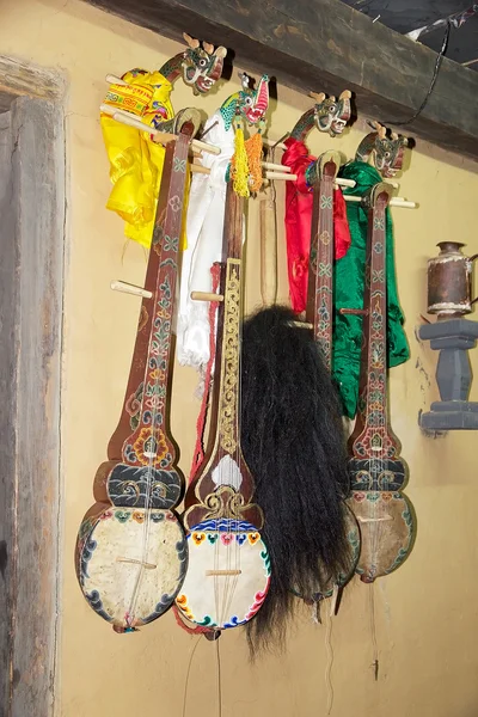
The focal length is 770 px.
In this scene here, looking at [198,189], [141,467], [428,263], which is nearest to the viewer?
[141,467]

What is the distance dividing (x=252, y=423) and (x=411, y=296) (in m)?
0.92

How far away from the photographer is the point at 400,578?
2.34 meters

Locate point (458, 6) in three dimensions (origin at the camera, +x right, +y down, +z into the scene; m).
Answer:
(0.60, -0.96, 2.10)

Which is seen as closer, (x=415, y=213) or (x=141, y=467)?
(x=141, y=467)

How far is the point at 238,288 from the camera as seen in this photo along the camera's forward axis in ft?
5.73

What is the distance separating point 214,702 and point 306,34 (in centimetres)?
171

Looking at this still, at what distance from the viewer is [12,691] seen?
159cm

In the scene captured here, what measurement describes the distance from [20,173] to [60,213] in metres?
0.12

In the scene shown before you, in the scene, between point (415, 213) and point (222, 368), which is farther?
point (415, 213)

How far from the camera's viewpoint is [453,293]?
2.35m

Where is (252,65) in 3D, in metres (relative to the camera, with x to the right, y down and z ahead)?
(0.04, -0.77, 2.02)

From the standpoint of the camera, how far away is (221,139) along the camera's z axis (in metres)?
1.81

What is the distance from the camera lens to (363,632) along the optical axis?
7.32ft

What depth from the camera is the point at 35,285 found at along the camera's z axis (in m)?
1.64

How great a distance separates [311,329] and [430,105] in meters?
0.91

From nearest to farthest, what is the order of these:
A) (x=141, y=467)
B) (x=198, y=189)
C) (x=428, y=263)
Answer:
(x=141, y=467) → (x=198, y=189) → (x=428, y=263)

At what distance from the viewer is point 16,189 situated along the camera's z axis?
5.38 feet

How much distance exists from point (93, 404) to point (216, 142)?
2.21ft

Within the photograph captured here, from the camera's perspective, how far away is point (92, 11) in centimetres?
176

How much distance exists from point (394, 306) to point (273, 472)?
2.17 feet

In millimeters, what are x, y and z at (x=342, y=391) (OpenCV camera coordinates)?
(272, 87, 2027)

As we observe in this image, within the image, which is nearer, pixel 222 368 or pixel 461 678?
pixel 222 368
